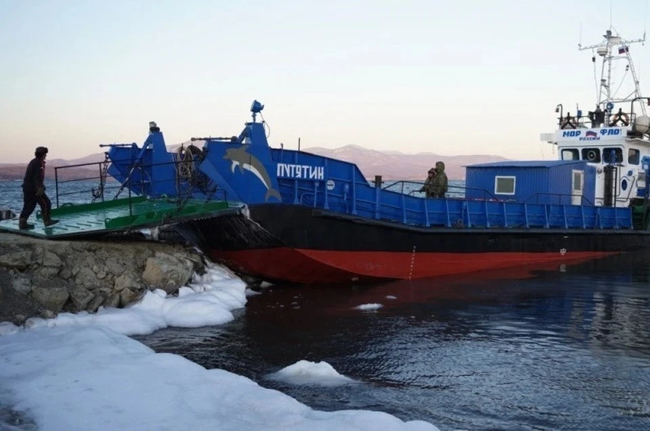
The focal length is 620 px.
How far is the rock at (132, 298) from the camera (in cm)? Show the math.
Edge pixels: (119, 294), (143, 294)
Real size ≈ 36.9 cm
Size in the image = 143 - 119 = 24 px
Depth = focal length · real size / size in the image = 620 · 36.9 / 24 = 953.2 cm
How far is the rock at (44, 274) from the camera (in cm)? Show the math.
Edge pixels: (33, 271), (59, 271)
Real size ≈ 37.6 cm
Size in the image = 59 - 33 = 26 px
Depth = focal length · real size / size in the image = 620 · 37.6 / 26 = 896.6 cm
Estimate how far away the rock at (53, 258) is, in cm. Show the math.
Edge pixels: (42, 262), (62, 262)
Real size ≈ 29.9 cm
Size in the image = 62 - 42 = 20 px
Depth = focal length · real size / size in the image = 620 · 29.9 / 20 = 926.9 cm
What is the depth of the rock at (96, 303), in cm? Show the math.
Edge pixels: (87, 311), (102, 296)
Real size ≈ 32.2 cm
Size in the image = √((102 - 87)² + (311 - 296)²) = 21 px
Depth = focal length · real size / size in the image = 620 · 32.2 / 21 = 950.7 cm
